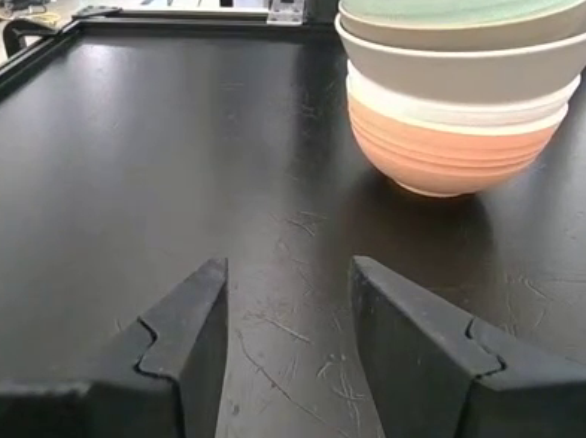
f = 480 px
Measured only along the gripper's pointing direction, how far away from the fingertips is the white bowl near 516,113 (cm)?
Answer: Around 16.0 cm to go.
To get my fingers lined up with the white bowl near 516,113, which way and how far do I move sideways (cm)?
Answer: My estimate is 13.3 cm right.
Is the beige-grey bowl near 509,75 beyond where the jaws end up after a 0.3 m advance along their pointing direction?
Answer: No
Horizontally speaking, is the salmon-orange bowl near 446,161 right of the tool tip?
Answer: Yes
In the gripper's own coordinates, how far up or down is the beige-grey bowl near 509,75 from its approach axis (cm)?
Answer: Move the gripper 3.2 cm up.
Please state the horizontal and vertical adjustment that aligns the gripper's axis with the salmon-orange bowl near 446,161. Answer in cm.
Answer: It's 10.8 cm right and 2.2 cm down.
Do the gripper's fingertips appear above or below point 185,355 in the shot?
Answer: The gripper's fingertips appear above point 185,355 in the shot.
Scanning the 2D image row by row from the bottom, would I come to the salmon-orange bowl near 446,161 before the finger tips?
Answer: No.
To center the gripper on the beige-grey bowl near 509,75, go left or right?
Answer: I'd say right.
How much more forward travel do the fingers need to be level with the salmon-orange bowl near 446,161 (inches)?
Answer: Estimated 7.1 in.
